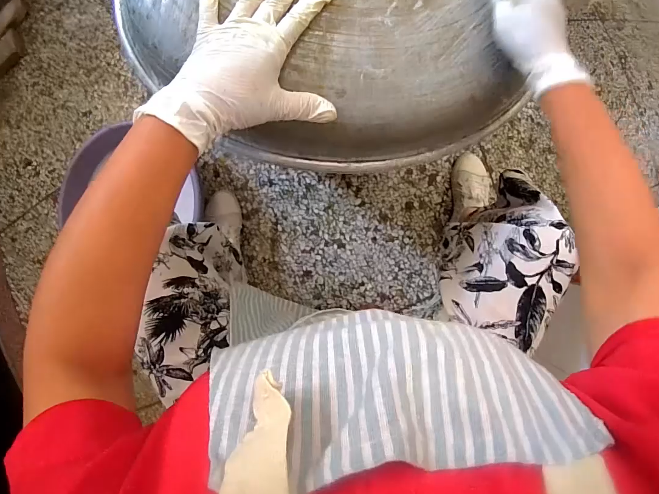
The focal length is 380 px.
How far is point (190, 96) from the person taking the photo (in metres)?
0.22

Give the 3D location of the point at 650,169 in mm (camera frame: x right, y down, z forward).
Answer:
(1101, -287, 925)

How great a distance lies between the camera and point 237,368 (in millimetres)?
221

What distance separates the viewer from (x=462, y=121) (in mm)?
327

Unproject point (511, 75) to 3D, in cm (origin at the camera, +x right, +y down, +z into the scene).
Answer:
(17.3, -17.2, 30.9)

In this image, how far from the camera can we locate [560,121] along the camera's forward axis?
0.820ft

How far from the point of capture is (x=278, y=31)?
25.7 centimetres

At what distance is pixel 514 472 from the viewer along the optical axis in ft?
0.41

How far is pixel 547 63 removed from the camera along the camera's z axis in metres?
0.24

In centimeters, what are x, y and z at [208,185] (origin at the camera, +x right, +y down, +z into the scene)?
(-27.9, -13.9, 82.1)

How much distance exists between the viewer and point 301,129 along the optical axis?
0.33m

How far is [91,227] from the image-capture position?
0.19 metres
